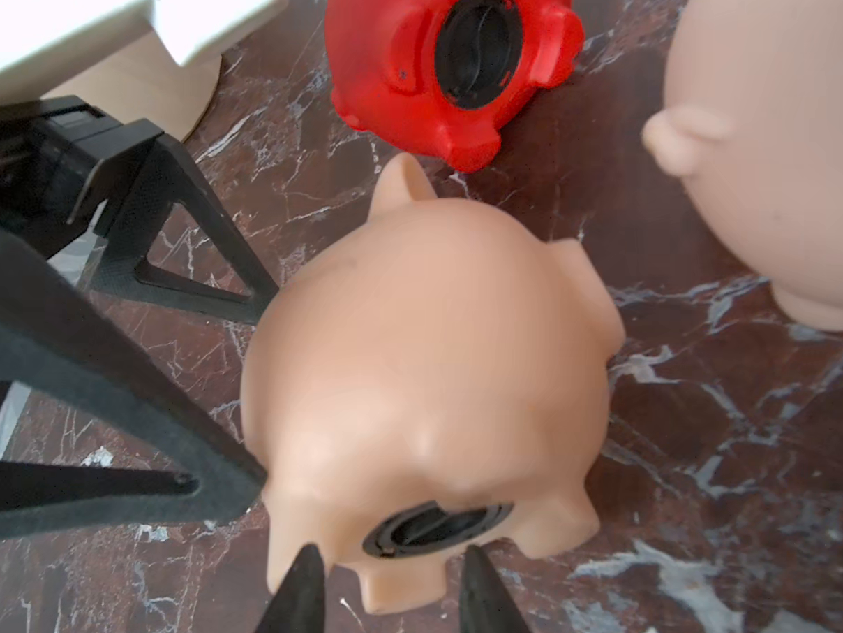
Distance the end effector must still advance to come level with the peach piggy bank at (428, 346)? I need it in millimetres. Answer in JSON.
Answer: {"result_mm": 32}
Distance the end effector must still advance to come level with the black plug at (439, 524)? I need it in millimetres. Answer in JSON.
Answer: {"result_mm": 23}
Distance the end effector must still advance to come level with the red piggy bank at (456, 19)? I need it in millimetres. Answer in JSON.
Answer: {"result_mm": 152}
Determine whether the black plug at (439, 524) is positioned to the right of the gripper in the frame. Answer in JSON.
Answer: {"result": true}
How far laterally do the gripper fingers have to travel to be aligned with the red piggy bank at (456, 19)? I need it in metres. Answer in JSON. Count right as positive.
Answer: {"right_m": 0.026}
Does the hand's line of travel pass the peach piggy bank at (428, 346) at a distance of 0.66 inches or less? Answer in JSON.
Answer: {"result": false}
